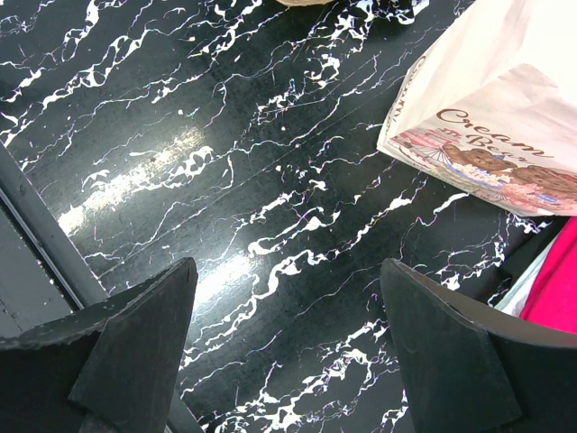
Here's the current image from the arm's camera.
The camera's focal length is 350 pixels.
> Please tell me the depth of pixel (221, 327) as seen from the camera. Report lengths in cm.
43.0 centimetres
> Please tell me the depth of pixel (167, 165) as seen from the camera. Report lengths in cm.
42.7 centimetres
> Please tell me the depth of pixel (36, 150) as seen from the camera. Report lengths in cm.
41.9 centimetres
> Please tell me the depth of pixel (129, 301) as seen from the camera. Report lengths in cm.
9.6 centimetres
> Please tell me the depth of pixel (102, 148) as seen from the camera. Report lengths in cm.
42.3 centimetres
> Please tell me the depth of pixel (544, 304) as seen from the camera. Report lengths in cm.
39.2 centimetres
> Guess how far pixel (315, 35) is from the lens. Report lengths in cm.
43.5 centimetres
